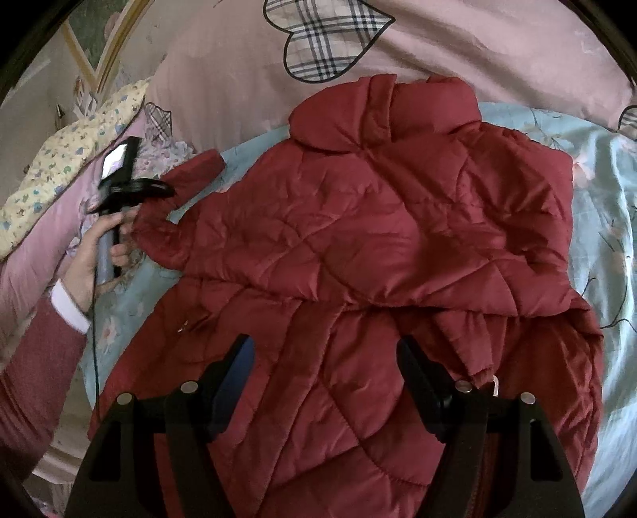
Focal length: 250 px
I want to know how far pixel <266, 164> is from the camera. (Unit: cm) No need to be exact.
34 centimetres
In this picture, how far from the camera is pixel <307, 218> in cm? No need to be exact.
24 centimetres
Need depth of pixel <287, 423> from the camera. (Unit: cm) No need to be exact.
14 centimetres
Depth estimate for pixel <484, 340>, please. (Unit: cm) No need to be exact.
13 centimetres
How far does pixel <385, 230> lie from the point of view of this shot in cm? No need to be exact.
20 centimetres
